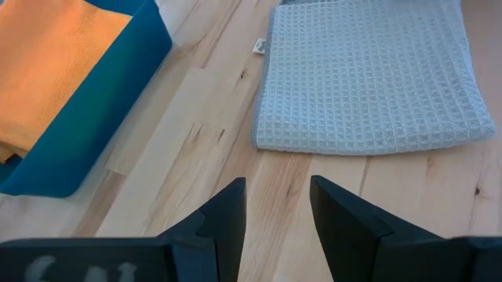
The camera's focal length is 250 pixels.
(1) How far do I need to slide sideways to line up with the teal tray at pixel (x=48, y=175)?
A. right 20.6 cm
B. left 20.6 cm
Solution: B.
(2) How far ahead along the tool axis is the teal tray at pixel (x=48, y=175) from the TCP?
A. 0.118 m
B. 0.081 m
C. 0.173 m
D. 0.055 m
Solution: A.
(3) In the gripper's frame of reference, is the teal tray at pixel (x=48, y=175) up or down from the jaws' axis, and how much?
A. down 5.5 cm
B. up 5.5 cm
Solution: A.
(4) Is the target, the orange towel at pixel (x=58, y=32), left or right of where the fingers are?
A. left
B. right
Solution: A.
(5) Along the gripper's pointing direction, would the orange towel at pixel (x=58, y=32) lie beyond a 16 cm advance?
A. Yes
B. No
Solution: A.
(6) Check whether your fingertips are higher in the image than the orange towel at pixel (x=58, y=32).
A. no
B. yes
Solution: A.
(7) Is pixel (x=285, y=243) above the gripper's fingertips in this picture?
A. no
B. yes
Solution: A.
